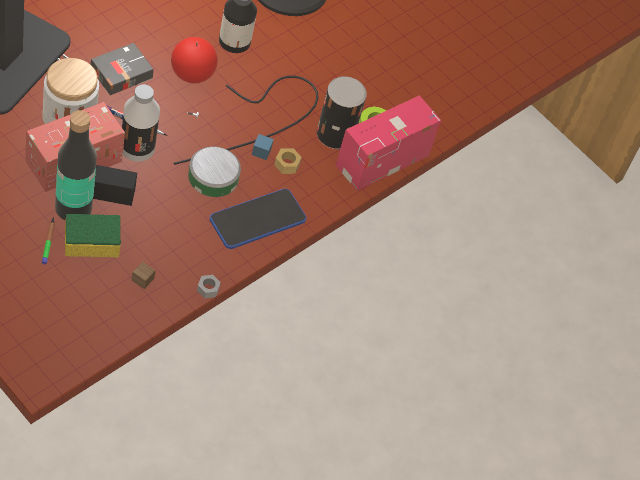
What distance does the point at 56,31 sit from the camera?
2.858 m

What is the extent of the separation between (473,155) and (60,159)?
4.663ft

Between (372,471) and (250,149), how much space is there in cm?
78.7

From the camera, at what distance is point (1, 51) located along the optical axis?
9.031 feet

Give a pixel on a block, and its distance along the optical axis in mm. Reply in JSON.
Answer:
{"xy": [262, 147], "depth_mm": 2766}

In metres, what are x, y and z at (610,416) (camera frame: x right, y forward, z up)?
(0.602, 3.404, -0.366)

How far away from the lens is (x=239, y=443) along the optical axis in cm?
322.6

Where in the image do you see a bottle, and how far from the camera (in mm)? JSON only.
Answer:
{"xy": [140, 124], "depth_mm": 2659}

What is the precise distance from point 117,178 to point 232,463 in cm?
77.9

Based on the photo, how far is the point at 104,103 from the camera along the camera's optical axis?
2695 mm

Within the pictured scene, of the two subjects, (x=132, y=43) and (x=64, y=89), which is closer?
(x=64, y=89)

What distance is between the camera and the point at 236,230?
268.3cm

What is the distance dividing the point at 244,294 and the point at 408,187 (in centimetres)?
48.3

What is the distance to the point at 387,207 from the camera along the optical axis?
11.871ft

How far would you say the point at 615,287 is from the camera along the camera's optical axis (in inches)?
141.61

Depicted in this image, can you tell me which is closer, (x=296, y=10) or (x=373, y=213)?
(x=296, y=10)

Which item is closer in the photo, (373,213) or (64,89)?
(64,89)

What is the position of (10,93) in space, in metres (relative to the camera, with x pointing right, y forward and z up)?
(-0.521, 2.764, 0.246)

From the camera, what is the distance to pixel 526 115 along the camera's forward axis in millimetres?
3840
